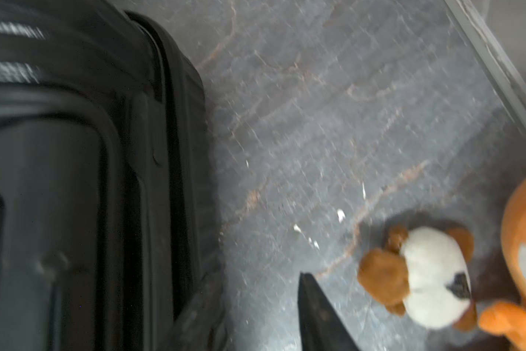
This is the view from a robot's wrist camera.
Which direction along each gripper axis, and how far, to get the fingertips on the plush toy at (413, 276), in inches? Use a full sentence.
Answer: Measured from the fingertips in the end effector's frame, the plush toy at (413, 276) lies 5 inches right, 4 inches down and 3 inches forward.
